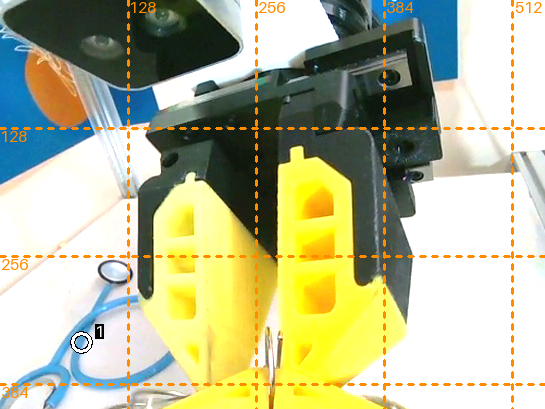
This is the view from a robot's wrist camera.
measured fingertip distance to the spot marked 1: 438 millimetres.
